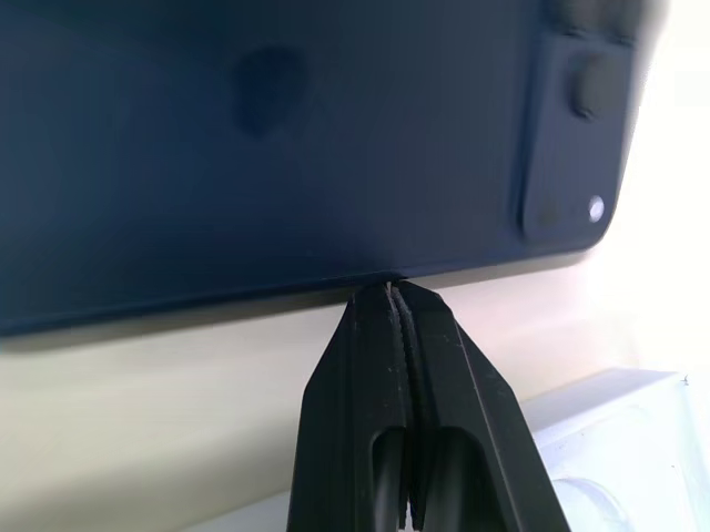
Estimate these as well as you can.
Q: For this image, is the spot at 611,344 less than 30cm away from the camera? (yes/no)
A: yes
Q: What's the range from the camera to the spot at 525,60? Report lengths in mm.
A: approx. 101mm
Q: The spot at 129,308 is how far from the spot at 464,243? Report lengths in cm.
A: approx. 7.2cm
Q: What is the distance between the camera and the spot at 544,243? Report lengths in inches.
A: approx. 4.5in
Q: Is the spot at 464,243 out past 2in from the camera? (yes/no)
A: yes
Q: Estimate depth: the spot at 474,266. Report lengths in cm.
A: approx. 10.7cm
